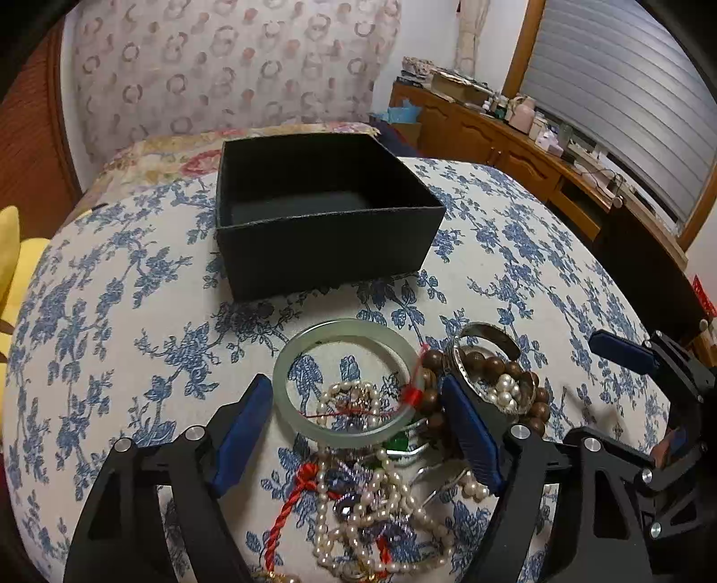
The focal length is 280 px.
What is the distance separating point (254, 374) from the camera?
0.431 feet

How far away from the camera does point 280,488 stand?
0.100 meters

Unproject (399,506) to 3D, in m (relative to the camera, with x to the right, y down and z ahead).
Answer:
(0.017, 0.084, 0.093)

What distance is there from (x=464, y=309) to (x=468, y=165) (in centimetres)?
30.6

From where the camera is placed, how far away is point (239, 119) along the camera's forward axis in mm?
1470

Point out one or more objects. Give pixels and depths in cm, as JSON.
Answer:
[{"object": "open black square cardboard box", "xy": [323, 224], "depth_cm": 12.9}]

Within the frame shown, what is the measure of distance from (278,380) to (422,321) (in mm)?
94

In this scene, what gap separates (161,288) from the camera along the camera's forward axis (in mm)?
151

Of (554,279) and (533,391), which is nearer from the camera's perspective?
(533,391)

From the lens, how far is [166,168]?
76.1cm

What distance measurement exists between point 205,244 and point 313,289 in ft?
0.310

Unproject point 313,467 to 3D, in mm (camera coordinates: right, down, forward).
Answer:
(-20, 71, 105)

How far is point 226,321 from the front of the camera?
0.147 m

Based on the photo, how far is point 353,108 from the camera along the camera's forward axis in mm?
1709

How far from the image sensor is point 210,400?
118 mm

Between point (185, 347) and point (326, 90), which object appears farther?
point (326, 90)

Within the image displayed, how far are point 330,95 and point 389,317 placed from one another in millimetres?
2090

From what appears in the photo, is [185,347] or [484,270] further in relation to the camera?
[484,270]
